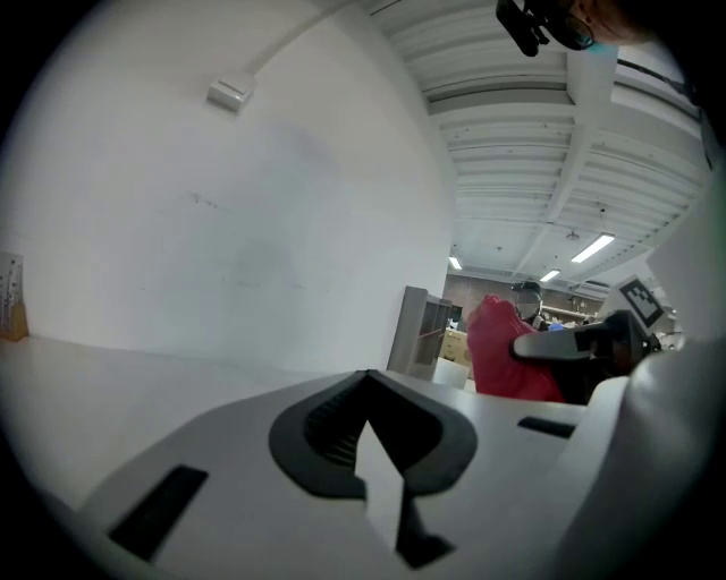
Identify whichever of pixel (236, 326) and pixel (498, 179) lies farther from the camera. Between pixel (236, 326) and pixel (498, 179), the one lying at greater depth is pixel (498, 179).
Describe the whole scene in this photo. A wide fisheye view looks over a pale gripper with black parts towards a plain white wall on the left. On the right, a soft red item sits beside another gripper-like device with a black-and-white square marker. Behind it is a room with a white ribbed ceiling and bright strip lights, and part of a person's face shows at the top right.
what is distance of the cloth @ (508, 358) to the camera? The camera depth at the cloth @ (508, 358) is 5.6in.
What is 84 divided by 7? 12
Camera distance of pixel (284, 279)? The camera sees pixel (284, 279) at a depth of 16.1in.
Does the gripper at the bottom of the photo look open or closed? It looks closed, or nearly so.
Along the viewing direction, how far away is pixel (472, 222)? In camera coordinates, pixel (472, 222) has a depth of 96.6in.
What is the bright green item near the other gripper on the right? It's red, not green; it looks like crumpled fabric.
